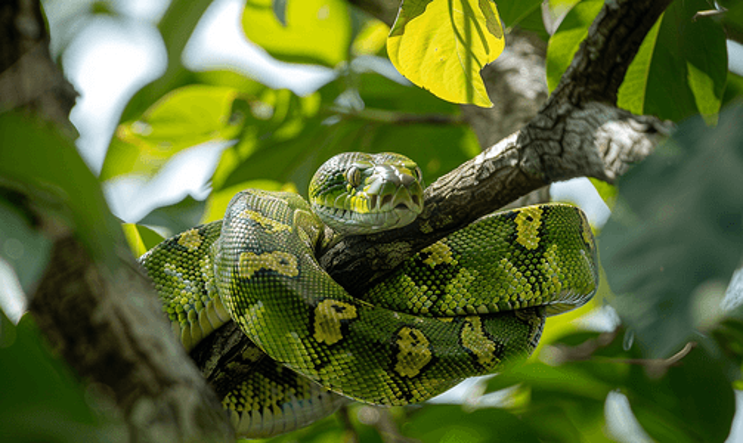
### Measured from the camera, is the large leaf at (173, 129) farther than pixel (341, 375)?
Yes.

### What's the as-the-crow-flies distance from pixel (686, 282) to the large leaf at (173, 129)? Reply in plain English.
~29 centimetres

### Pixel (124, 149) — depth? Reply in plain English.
The depth is 34 centimetres.

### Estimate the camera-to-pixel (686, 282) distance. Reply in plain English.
Looks like 10 centimetres.

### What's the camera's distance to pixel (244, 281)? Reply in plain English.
Somewhere near 19 centimetres.

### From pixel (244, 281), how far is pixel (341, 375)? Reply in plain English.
The distance is about 4 centimetres.

